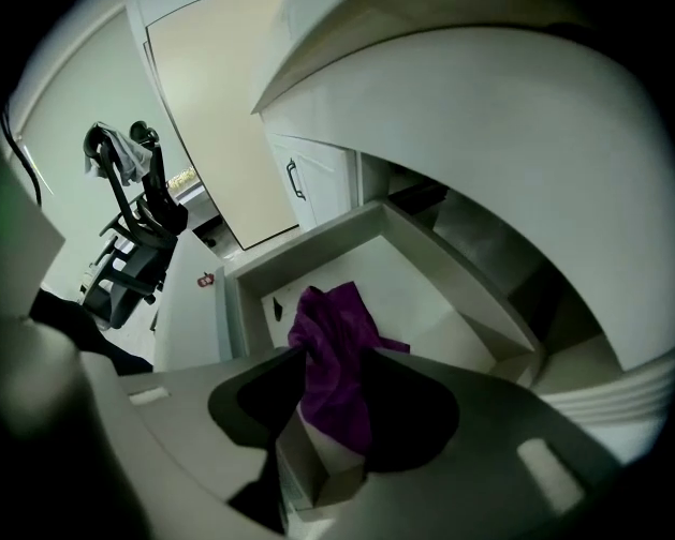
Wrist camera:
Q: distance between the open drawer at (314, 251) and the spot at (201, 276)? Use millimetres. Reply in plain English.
Just about 137 mm.

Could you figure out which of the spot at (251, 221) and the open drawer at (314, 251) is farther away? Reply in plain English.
The spot at (251, 221) lies farther out.

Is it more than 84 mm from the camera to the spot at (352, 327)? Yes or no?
Yes

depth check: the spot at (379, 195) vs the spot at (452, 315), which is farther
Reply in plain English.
The spot at (379, 195) is deeper.

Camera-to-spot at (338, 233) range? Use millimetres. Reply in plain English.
It's 208 mm away.

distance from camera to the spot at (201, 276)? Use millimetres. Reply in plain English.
136 mm or so.

